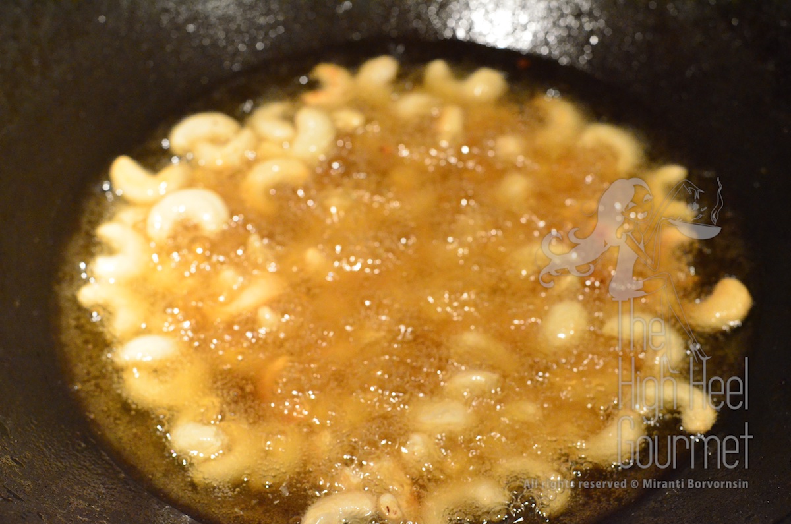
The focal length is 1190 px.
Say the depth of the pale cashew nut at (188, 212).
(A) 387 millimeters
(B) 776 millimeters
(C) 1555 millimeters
(A) 387 millimeters
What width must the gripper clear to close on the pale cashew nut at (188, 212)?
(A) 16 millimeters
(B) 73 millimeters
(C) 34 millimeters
(A) 16 millimeters
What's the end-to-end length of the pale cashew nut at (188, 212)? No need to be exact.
26 millimeters
